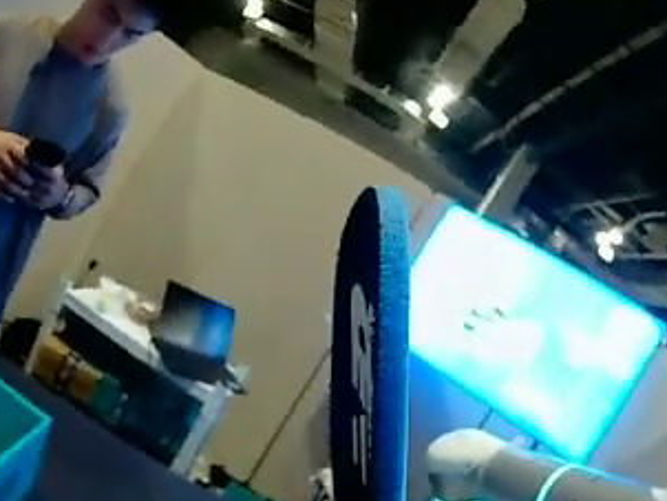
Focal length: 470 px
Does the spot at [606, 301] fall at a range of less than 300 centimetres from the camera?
Yes
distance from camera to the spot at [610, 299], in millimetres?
1488 millimetres
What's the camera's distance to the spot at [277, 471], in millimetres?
2161 millimetres
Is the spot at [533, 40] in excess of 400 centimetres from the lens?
Yes
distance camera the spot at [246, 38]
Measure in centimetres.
703.9 centimetres
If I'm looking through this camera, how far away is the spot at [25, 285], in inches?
85.9 inches
